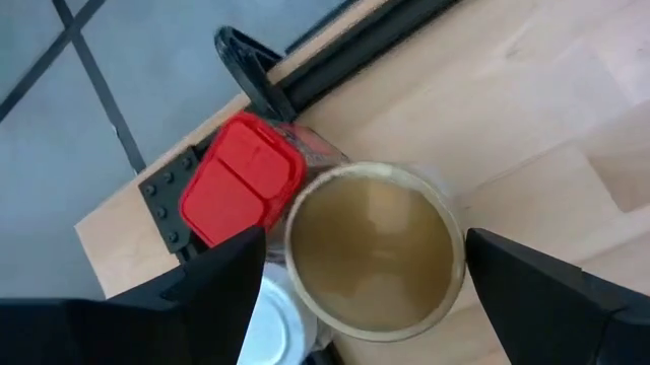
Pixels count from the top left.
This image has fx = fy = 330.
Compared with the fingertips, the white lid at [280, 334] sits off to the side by 0.027 meters to the left.
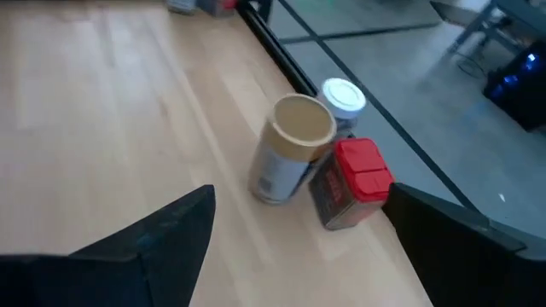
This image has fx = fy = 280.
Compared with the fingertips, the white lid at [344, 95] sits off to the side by 0.059 meters to the right.
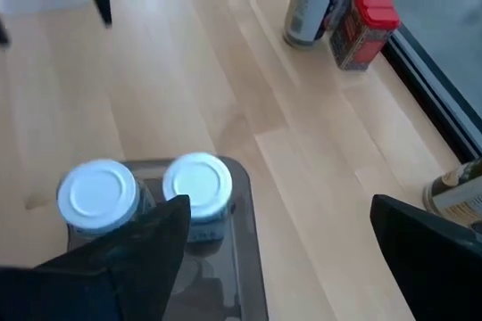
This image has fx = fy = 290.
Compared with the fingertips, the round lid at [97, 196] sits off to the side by 0.107 meters to the left.
